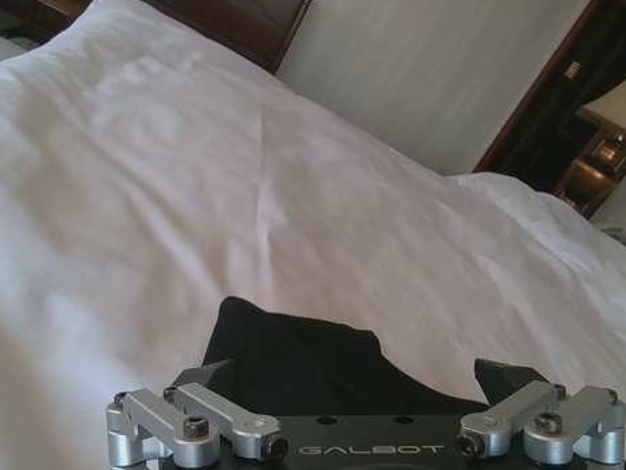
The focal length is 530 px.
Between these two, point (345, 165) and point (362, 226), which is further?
point (345, 165)

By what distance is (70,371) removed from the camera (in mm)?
262

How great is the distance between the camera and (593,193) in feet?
7.573

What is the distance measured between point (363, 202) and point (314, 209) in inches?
5.95

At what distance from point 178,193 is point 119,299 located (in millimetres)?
184

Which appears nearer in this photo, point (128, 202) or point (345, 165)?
point (128, 202)

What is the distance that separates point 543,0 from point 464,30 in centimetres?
51.3

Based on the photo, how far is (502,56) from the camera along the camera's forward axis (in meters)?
3.314

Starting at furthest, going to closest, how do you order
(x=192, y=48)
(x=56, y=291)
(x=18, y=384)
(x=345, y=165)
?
1. (x=192, y=48)
2. (x=345, y=165)
3. (x=56, y=291)
4. (x=18, y=384)

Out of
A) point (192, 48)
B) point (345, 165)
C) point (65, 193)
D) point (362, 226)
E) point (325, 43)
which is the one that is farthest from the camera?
point (325, 43)

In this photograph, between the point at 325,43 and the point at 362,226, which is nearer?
the point at 362,226

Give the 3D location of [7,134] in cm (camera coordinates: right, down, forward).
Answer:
(-24.2, -8.0, 42.6)

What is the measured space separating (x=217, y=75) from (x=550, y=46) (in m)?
3.014

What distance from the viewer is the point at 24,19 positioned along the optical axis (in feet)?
8.497

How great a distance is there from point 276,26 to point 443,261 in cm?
220.3

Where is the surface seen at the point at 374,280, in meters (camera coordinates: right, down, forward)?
(0.064, 0.047, 0.543)

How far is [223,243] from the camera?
440 mm

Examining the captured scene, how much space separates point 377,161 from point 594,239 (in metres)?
0.767

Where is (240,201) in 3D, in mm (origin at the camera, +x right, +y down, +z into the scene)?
(-71, -33, 528)

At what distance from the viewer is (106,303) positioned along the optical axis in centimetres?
31.1

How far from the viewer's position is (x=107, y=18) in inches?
38.60

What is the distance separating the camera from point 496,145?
11.469 feet

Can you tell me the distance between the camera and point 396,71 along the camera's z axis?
10.721 feet
